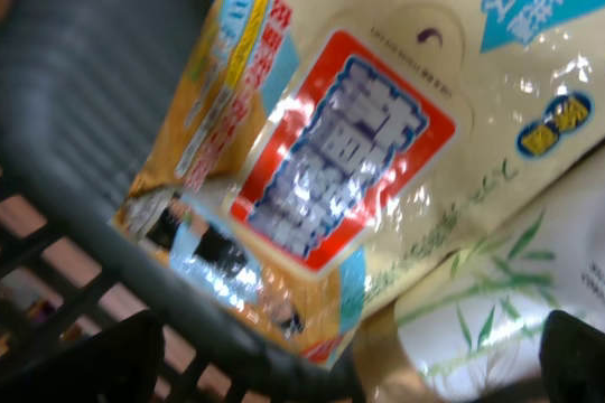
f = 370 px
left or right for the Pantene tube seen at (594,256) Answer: right
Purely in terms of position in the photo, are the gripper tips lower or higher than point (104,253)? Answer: lower
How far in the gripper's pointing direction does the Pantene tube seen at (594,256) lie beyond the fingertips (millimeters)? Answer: 24
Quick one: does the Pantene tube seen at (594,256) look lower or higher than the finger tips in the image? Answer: higher
